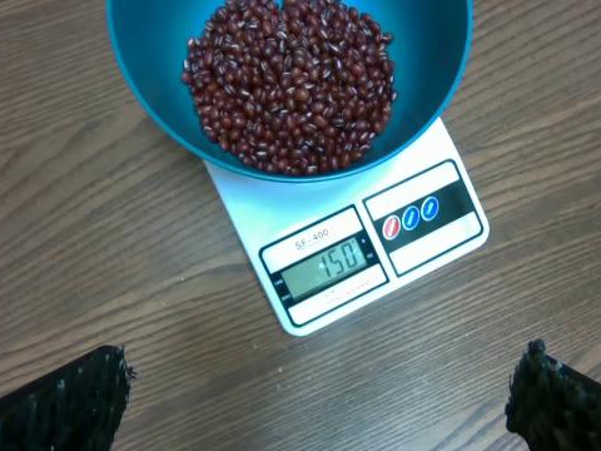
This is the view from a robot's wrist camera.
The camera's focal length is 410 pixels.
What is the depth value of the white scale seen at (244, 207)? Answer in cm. 25.6 centimetres
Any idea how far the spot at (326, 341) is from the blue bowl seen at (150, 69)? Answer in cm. 19.1 centimetres
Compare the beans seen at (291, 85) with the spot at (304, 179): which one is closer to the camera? The spot at (304, 179)
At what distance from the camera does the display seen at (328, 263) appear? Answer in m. 0.259 metres
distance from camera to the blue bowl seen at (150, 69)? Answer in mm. 207 millimetres
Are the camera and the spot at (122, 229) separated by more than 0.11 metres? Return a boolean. True
